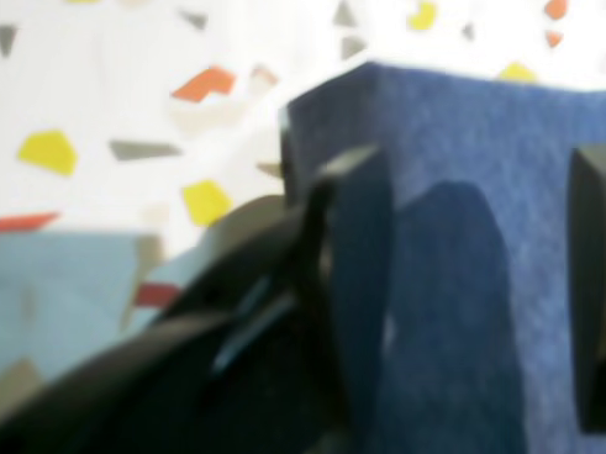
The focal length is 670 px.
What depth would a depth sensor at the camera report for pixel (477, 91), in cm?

15.6

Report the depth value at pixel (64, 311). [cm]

17.4

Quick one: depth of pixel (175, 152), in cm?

18.5

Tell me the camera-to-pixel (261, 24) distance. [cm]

19.6

